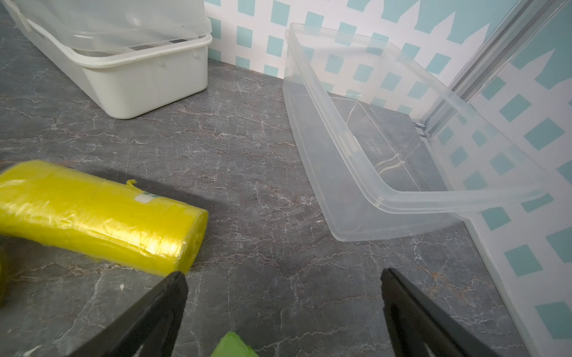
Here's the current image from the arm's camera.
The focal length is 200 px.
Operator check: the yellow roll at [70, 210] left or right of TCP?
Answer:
left
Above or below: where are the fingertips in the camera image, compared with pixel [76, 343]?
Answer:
above
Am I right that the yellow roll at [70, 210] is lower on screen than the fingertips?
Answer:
no
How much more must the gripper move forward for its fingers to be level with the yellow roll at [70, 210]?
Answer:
0.043 meters
